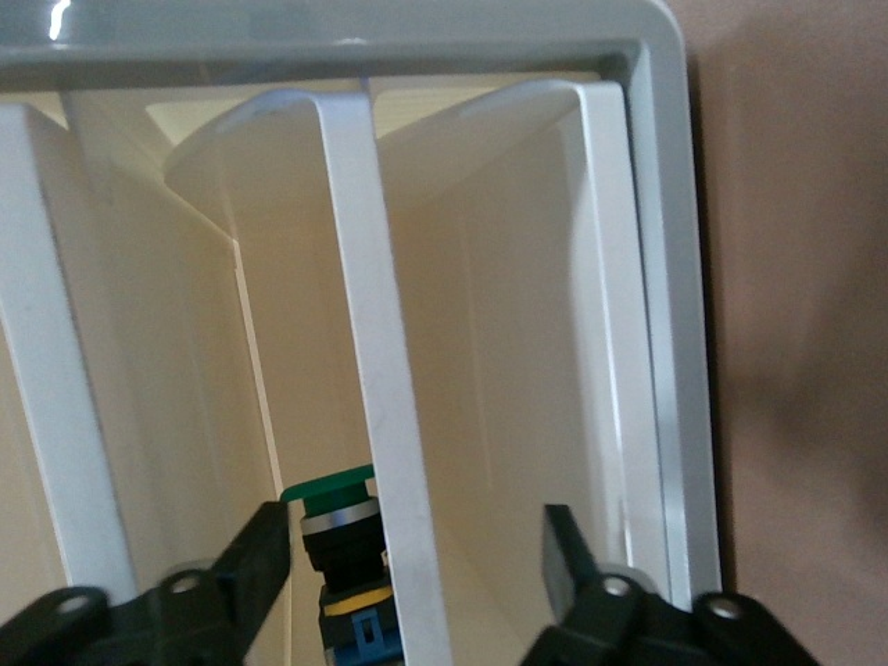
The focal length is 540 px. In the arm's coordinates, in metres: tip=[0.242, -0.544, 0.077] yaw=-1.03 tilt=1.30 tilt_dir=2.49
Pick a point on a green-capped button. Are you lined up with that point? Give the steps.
Green-capped button: pixel (329, 518)
Spot straight below the gripper: (585, 500)
Error right in the image ≈ -0.025 m
Error up in the image ≈ -0.007 m
Image right, in the arm's axes = (cos(yaw), sin(yaw)) = (cos(-1.03), sin(-1.03)) = (0.515, -0.857)
Image up, in the arm's axes = (-sin(yaw), cos(yaw)) = (0.857, 0.515)
Move = error right × image right + error up × image up = -0.025 × (0.515, -0.857) + (-0.007) × (0.857, 0.515) = (-0.019, 0.018) m
Target = tip + move = (0.242, -0.544) + (-0.019, 0.018) = (0.223, -0.526) m
Length of the move = √((-0.019)² + 0.018²) = 0.026 m
Lined up (within 0.02 m)? 0.026 ≥ 0.02, so no
